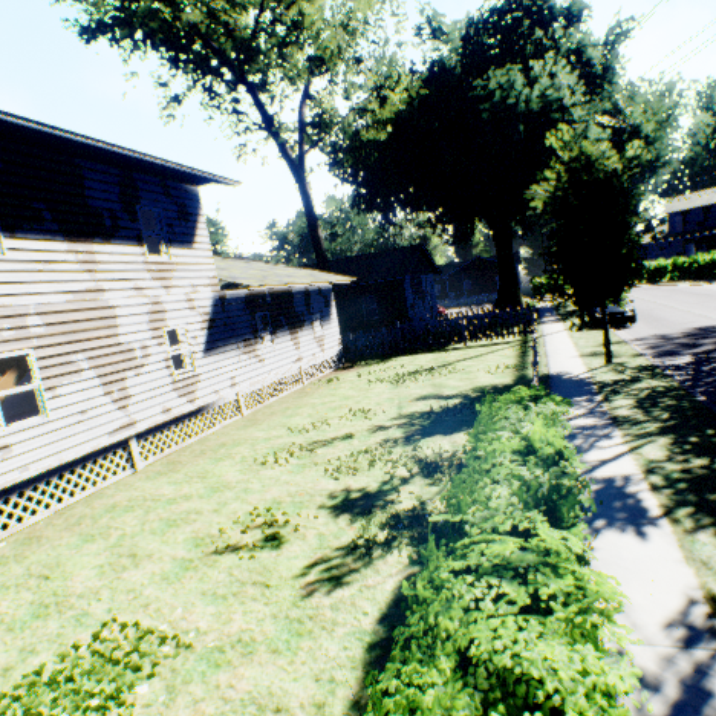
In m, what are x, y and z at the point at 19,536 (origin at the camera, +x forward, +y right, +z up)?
(10.08, -6.72, -3.57)

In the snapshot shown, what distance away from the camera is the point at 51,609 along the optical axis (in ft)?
23.0

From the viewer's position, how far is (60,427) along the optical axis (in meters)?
11.3

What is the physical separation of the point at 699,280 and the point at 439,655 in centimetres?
5230

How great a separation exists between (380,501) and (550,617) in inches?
245

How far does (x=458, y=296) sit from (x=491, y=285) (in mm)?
5492

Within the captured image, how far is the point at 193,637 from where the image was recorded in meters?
5.79

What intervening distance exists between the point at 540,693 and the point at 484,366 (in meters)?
18.4

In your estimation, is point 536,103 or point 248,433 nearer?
point 248,433

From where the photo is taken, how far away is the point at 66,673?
5.57 metres

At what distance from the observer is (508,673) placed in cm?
230

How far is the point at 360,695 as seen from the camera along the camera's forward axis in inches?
175

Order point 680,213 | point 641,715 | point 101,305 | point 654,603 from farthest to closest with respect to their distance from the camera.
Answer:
point 680,213 → point 101,305 → point 654,603 → point 641,715

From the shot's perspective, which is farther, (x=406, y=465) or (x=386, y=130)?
(x=386, y=130)

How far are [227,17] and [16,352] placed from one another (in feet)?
76.6

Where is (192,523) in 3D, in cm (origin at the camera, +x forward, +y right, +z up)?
(911, -302, -306)

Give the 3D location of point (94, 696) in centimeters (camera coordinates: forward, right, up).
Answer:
(510, -269, -348)

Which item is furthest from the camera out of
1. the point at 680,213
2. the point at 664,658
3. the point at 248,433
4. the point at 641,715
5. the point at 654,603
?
the point at 680,213

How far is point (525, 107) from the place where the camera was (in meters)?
33.6

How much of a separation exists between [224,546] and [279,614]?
2369mm

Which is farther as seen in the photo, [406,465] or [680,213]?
[680,213]

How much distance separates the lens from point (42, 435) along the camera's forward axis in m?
10.9

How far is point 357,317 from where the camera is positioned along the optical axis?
33.7m
